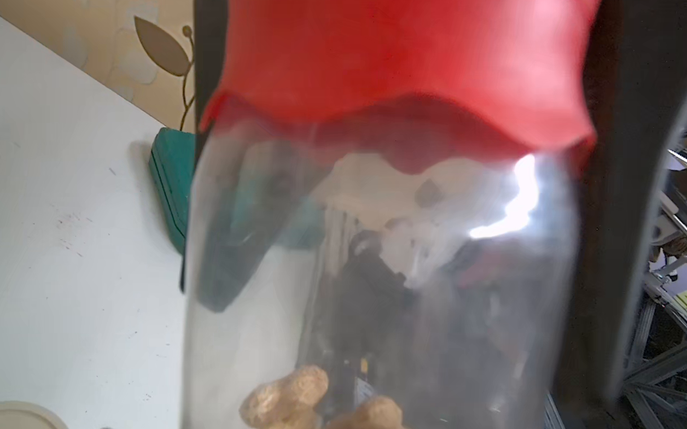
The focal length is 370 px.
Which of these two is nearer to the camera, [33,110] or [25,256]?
[25,256]

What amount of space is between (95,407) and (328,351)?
315 mm

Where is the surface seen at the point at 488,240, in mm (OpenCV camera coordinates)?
(25, 5, 67)

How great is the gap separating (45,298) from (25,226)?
0.086 m

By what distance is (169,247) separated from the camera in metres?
0.439

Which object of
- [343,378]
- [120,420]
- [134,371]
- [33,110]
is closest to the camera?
[343,378]

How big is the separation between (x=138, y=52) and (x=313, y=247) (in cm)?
72.7

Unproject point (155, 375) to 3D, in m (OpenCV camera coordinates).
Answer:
(-0.180, 0.144, 0.323)

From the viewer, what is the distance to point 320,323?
0.071 m

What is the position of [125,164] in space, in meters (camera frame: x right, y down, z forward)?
(-0.308, -0.065, 0.490)

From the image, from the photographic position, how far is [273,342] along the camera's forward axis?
0.073 metres

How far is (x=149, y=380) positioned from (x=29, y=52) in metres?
0.525

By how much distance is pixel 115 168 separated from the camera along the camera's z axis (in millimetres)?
475

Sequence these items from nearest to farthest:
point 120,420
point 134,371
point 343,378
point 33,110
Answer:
point 343,378 < point 120,420 < point 134,371 < point 33,110

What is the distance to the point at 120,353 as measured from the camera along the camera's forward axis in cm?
31.7

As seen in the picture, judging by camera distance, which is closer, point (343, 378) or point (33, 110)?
point (343, 378)

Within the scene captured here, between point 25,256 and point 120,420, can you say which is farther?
point 25,256

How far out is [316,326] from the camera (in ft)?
0.232

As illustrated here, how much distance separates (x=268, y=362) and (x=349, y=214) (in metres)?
0.033

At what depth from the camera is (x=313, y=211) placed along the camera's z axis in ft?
0.229

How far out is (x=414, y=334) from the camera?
69mm

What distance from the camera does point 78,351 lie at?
297 millimetres

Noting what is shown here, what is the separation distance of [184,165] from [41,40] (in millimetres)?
437
